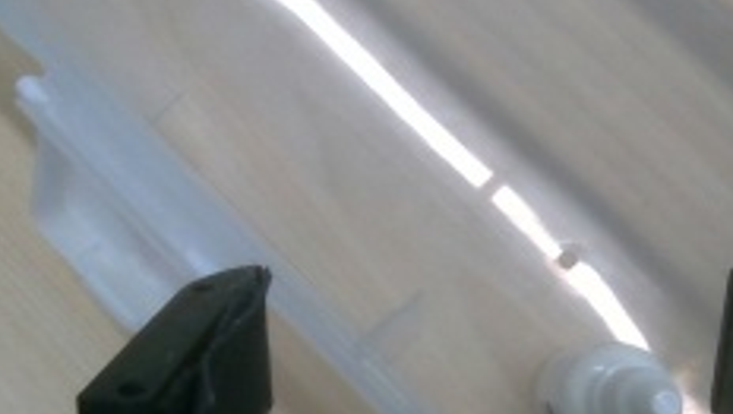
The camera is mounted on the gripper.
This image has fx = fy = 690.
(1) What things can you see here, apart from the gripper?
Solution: clear plastic container, white nozzle-like top
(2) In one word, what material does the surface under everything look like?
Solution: wood
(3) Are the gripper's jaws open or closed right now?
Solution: open
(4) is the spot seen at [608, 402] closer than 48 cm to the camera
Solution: yep
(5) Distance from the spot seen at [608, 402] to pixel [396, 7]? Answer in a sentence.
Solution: From pixel [396, 7] to the spot seen at [608, 402] it is 16.1 cm.
